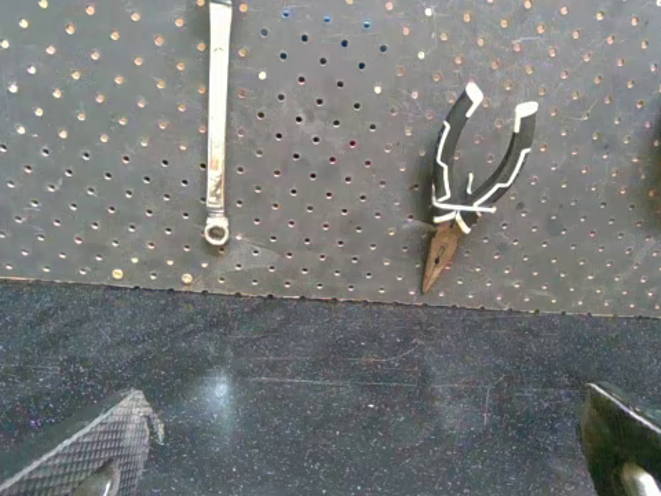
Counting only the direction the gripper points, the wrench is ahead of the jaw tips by 225mm.
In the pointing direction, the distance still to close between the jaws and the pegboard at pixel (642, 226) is 280mm.
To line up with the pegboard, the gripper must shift right.
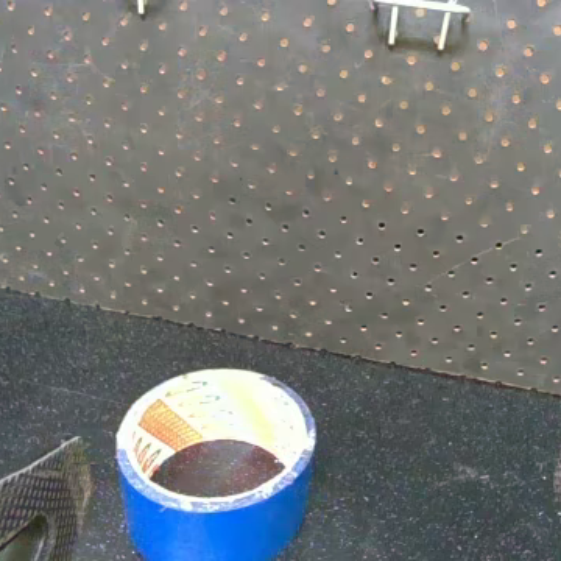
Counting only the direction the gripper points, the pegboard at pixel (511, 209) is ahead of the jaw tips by 233mm.
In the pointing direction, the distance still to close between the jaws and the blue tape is 59mm.
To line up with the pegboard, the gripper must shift right.
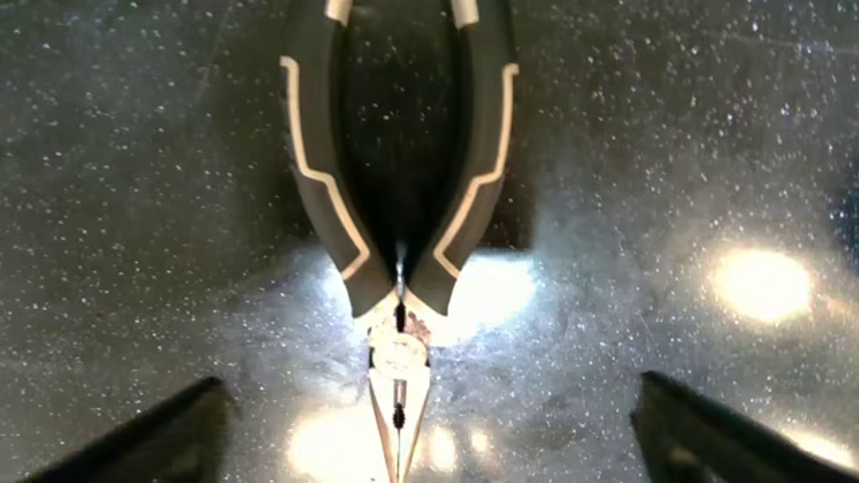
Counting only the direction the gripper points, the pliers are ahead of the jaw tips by 32mm.
